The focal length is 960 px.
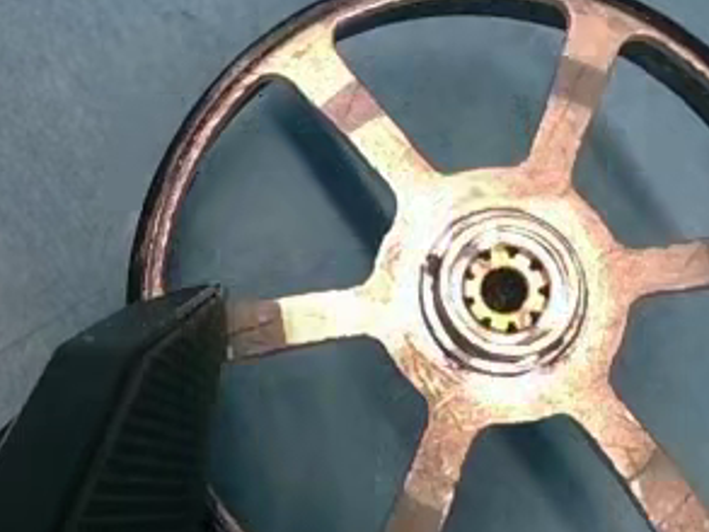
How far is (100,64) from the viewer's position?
0.448 feet

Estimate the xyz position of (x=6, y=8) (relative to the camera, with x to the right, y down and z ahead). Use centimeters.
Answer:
(-4.9, -3.6, 13.4)

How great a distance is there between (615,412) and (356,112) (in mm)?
45

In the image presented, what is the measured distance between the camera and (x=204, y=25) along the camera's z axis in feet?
0.471

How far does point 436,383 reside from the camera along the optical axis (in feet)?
0.352

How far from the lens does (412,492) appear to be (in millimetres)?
106

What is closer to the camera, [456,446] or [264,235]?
[456,446]

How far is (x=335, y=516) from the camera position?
0.130m

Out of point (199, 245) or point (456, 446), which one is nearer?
point (456, 446)

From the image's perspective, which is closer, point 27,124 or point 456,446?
point 456,446

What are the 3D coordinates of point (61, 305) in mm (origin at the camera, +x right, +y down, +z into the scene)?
(-38, 5, 127)

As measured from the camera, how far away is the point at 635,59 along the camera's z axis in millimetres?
112

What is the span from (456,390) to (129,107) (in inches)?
2.50

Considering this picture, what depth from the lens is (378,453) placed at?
0.440ft

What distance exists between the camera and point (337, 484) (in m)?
0.132

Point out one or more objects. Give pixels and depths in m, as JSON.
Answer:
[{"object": "spoked rotor", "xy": [490, 317], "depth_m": 0.107}]

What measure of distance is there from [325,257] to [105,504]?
0.234 ft
